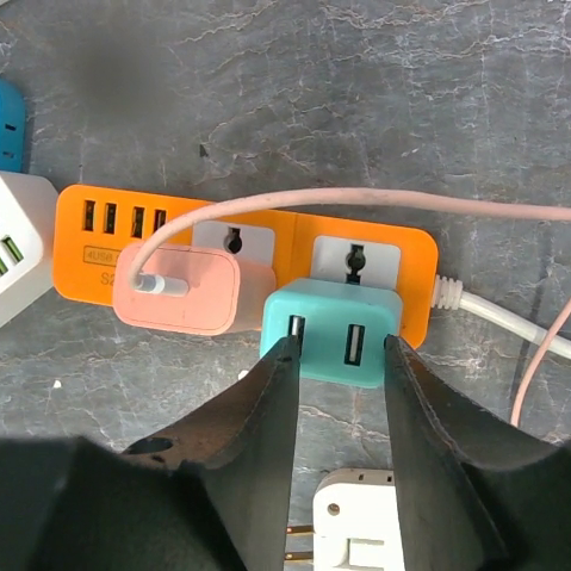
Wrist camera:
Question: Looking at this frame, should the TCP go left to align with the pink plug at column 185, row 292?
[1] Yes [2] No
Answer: [1]

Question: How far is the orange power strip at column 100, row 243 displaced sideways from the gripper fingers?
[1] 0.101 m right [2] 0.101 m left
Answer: [2]

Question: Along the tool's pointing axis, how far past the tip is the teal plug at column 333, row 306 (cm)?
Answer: 1.0 cm

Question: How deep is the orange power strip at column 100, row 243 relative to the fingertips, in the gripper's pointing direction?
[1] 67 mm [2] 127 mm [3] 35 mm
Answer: [1]

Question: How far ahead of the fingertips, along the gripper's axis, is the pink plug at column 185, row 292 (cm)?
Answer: 1.9 cm

